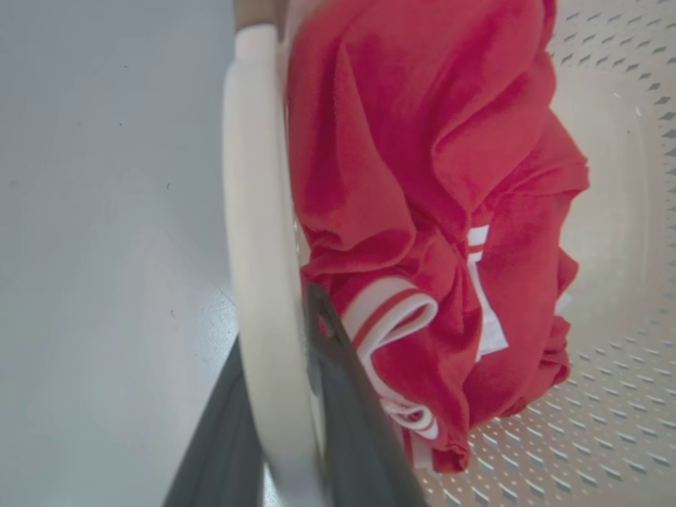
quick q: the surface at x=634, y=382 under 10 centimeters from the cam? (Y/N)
N
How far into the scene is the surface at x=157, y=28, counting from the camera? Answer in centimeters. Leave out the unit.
20.3
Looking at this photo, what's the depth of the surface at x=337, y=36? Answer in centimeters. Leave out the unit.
8.7
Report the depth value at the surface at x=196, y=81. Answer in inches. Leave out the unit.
8.2
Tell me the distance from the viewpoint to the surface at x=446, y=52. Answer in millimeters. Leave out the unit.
108
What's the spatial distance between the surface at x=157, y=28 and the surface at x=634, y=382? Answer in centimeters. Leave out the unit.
36.5
